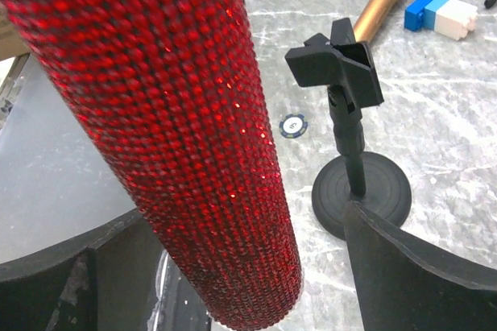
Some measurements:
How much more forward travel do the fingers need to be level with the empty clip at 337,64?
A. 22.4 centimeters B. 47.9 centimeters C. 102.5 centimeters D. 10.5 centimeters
D.
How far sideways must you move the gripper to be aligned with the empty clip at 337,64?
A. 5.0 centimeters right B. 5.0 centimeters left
A.
